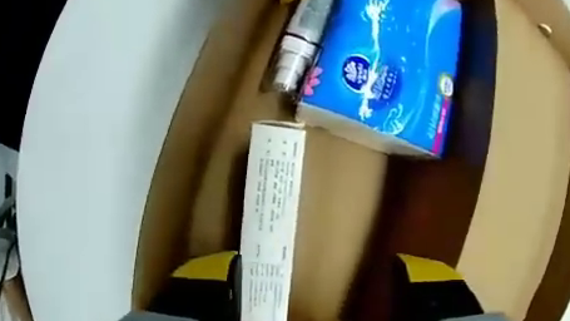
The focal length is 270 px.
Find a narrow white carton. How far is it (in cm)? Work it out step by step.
Pixel: (277, 141)
Edges: (242, 223), (296, 228)
Span in the image = √((296 − 242)² + (228 − 223)²) = 54 px
Real span ≈ 2.7 cm
Distance = focal length × real span ÷ span in the image = 270 × 2.7 ÷ 54 = 13.5 cm
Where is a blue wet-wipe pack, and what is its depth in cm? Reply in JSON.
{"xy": [380, 83], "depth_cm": 14.9}
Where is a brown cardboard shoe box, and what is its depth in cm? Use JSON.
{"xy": [502, 210], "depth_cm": 12.2}
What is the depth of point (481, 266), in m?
0.117
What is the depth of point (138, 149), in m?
0.183
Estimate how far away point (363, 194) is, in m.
0.202
